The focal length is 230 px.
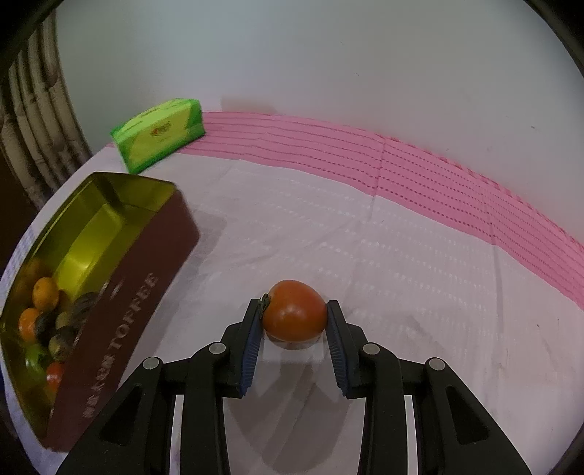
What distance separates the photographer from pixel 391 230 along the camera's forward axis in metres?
0.18

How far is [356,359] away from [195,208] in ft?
0.63

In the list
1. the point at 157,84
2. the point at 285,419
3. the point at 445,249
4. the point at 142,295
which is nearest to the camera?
the point at 285,419

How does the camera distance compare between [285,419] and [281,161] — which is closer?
[285,419]

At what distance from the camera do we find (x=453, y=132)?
0.755 ft

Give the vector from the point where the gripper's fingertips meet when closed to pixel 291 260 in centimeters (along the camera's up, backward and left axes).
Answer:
(2.6, -3.5, 0.2)

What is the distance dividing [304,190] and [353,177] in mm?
58

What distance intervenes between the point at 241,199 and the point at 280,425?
185mm

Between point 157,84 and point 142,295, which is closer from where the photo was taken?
point 142,295

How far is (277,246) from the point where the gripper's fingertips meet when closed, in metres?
0.06

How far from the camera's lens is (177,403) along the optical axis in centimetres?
9.2

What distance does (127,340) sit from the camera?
0.11 m

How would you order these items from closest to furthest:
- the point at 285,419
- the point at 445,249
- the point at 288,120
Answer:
the point at 285,419 → the point at 445,249 → the point at 288,120

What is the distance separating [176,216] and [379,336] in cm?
15.9

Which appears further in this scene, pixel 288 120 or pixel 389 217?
pixel 288 120

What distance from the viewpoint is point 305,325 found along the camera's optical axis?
10.3 cm

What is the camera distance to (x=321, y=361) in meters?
0.12

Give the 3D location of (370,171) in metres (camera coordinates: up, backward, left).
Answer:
(0.084, -0.232, -0.087)

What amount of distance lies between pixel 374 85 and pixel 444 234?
222 mm

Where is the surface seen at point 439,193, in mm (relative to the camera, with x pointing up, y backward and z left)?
(62, -214, -170)

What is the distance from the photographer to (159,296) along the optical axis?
5.56 inches

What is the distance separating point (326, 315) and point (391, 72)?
30.9 centimetres

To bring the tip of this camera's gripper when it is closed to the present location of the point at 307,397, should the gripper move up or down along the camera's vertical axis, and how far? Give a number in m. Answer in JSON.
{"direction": "down", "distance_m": 0.050}

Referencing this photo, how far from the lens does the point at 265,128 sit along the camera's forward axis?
0.984ft

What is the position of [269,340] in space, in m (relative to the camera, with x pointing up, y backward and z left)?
(-0.058, -0.129, 0.014)

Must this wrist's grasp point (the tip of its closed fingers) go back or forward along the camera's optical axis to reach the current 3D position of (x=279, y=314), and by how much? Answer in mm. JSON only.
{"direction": "back", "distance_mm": 27}

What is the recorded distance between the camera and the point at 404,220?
0.618 ft
